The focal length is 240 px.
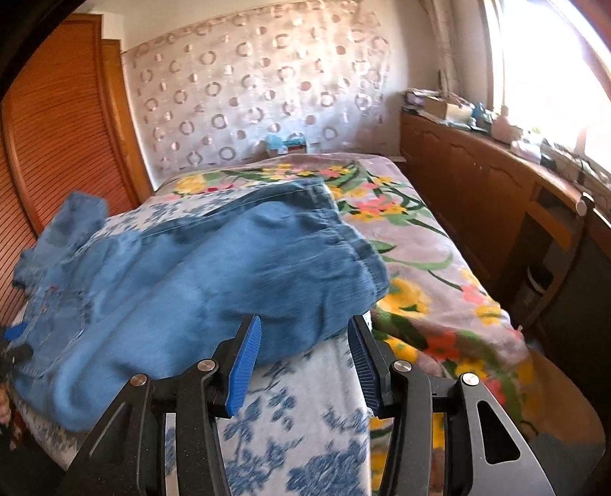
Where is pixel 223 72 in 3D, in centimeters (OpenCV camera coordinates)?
(-66.0, -146.1, 155.2)

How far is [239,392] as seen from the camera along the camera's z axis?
69 millimetres

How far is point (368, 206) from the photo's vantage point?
2.721 ft

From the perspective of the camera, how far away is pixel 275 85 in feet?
5.439

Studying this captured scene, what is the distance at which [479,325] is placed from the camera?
1.170 ft

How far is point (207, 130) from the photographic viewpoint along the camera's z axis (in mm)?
1829

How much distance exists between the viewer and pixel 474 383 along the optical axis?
58 mm

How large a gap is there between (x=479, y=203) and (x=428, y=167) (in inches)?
22.46

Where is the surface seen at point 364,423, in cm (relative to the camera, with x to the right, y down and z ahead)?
(2.6, 7.6, 8.4)

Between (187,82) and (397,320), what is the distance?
2259mm

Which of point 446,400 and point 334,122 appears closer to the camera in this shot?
point 446,400

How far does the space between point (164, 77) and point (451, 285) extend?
245.3 cm

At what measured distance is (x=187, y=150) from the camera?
1.908 m

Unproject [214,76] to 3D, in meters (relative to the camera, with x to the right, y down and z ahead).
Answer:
(-0.735, -1.441, 1.562)

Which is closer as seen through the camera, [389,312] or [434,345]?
[434,345]

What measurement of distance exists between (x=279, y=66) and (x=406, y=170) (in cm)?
133.2

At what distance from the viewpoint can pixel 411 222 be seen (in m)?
0.733

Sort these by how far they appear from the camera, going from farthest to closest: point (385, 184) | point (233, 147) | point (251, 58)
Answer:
point (233, 147)
point (251, 58)
point (385, 184)

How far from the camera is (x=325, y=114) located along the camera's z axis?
1782 millimetres

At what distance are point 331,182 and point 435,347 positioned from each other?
32.40 inches

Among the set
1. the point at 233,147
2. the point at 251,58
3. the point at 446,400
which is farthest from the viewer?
the point at 233,147

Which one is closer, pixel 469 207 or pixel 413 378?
pixel 413 378

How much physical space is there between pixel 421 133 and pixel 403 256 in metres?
1.362
